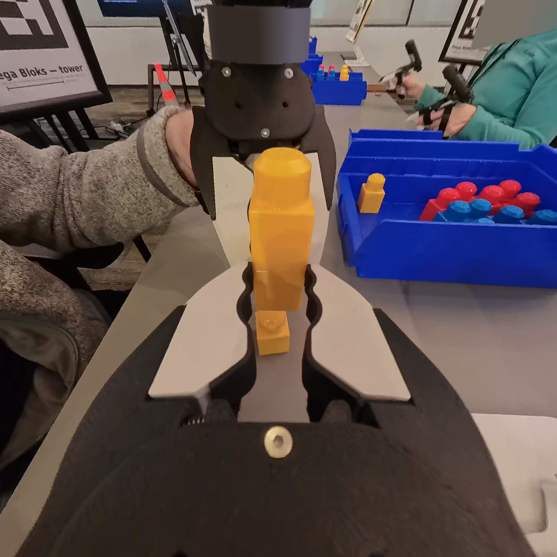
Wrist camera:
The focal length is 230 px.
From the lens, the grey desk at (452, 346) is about 252 mm away.
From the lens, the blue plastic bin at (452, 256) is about 264 mm away.
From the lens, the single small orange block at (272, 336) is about 219 mm away.
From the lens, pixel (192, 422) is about 63 mm away.
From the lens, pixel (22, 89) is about 428 mm away.
